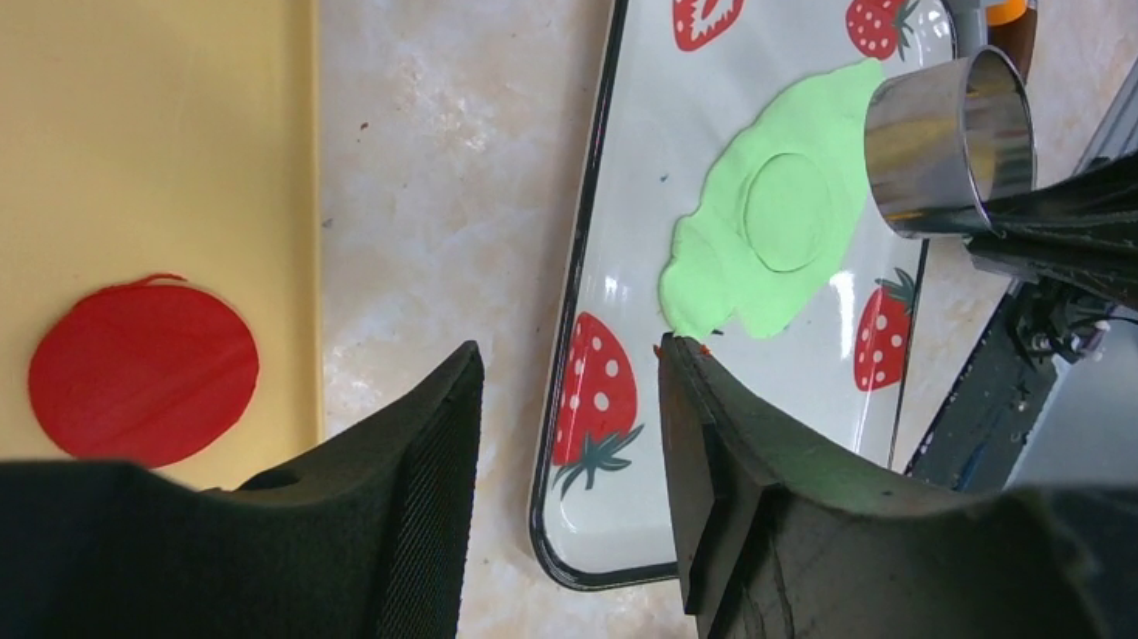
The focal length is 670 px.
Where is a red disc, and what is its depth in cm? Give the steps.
Location: (143, 372)
Edges: (101, 291), (184, 457)
Span in the image = sqrt((184 - 101)^2 + (457 - 291)^2) = 186 px
Actual span: about 6.1 cm
Depth = focal length * actual span / span in the image = 670 * 6.1 / 186 = 22.0 cm
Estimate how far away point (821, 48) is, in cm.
38.1
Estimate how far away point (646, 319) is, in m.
0.331
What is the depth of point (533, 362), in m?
0.302
